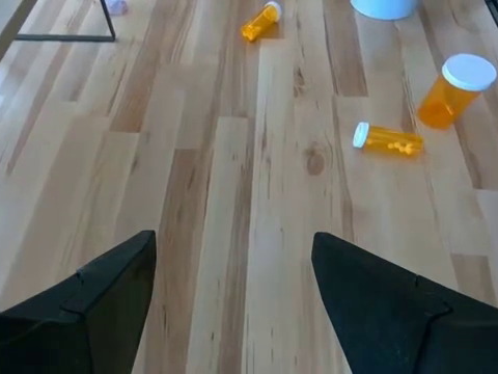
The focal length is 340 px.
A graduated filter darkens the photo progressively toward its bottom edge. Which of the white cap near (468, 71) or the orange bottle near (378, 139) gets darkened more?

the orange bottle

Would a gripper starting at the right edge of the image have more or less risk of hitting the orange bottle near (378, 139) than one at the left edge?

more

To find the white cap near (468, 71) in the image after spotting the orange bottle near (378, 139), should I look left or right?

right

